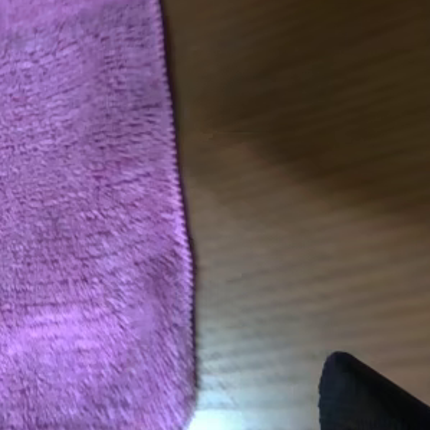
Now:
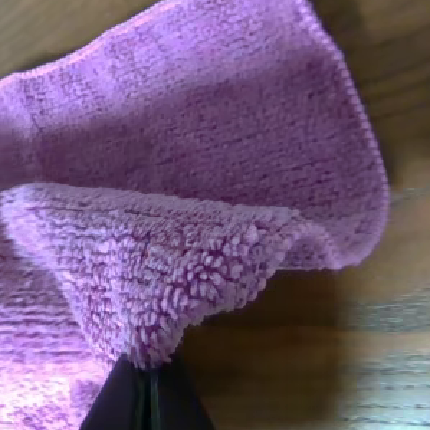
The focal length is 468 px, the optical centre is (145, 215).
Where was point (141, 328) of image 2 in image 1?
moved
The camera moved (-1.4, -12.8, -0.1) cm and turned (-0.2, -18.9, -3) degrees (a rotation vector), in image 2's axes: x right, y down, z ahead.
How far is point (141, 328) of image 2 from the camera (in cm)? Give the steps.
Same point in image 1: it moved, so can't triangulate
Depth by eye ≈ 8.9 cm
